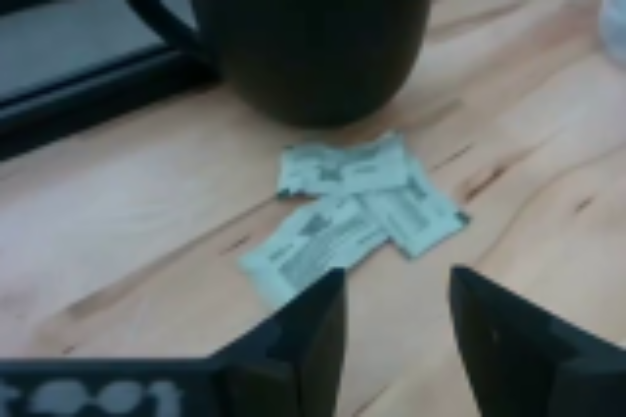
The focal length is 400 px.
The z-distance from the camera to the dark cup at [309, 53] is 145 mm.
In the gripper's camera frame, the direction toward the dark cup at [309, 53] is up.
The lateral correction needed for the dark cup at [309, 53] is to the left.
